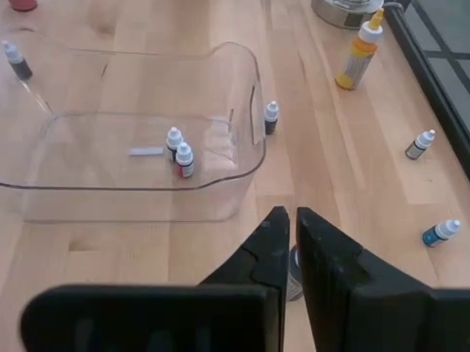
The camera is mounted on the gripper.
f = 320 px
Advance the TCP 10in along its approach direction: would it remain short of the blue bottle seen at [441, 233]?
no
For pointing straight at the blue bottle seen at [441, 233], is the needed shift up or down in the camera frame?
It's down.
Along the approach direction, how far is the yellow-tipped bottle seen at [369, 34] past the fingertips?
The yellow-tipped bottle seen at [369, 34] is 13.6in ahead.
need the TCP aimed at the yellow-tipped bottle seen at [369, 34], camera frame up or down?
Move up in the image.
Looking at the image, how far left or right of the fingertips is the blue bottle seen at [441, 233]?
My estimate is 7.1in to the right.
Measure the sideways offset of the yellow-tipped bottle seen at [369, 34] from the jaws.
Looks like 5.2in to the right.
